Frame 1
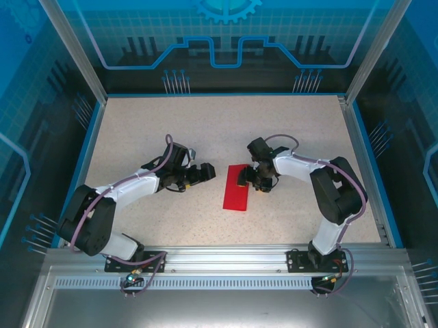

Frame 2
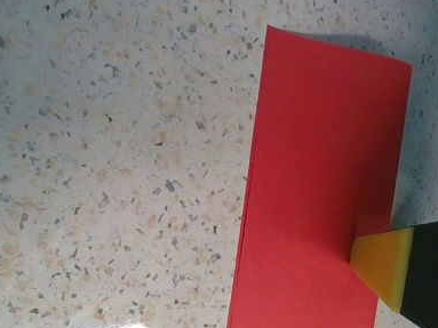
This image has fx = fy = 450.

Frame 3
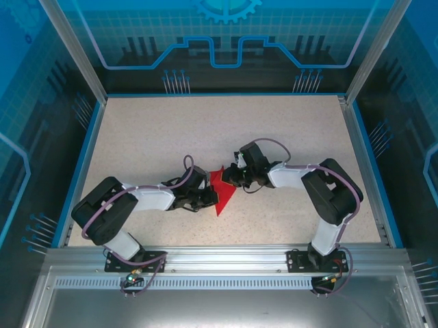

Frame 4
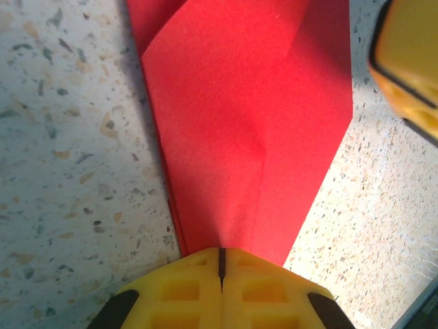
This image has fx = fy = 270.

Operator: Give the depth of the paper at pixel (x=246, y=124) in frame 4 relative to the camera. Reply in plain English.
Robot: Its depth is about 8.7 centimeters.
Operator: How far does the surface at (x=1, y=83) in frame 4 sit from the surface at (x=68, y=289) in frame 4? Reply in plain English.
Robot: Roughly 5.0 centimeters in a straight line.
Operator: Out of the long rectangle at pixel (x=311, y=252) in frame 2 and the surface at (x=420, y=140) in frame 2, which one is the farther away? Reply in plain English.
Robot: The surface at (x=420, y=140) in frame 2 is farther.
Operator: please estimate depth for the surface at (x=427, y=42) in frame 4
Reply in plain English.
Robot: About 5.1 centimeters.
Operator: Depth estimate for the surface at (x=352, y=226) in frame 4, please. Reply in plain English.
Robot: Around 15.8 centimeters.
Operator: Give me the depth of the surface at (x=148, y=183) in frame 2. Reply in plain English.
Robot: Estimated at 15.8 centimeters.
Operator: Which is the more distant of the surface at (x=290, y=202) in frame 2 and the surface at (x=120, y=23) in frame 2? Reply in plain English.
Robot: The surface at (x=290, y=202) in frame 2 is more distant.
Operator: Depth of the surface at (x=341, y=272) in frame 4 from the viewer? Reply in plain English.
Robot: 16.2 centimeters, roughly.
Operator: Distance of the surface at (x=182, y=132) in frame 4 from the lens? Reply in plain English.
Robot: 7.4 centimeters, roughly.
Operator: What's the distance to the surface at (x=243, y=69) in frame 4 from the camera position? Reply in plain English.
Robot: Around 8.2 centimeters.
